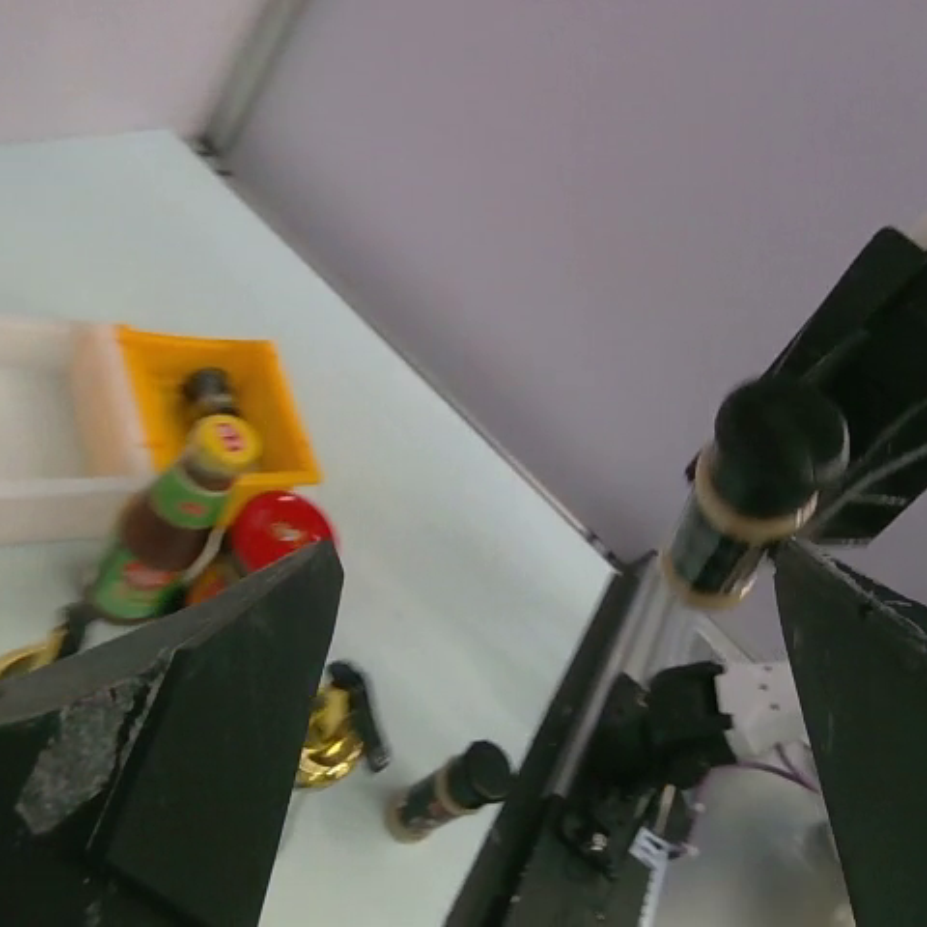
Tell me the width of the sauce bottle located at (167, 522) in the real world. Report lengths in centimetres. Roughly is fine. Write numbers in words.
five centimetres
How far is the red-lidded jar from me, looking through this camera? Report lengths in centimetres. Roughly is fine. Write numbers in words.
forty-six centimetres
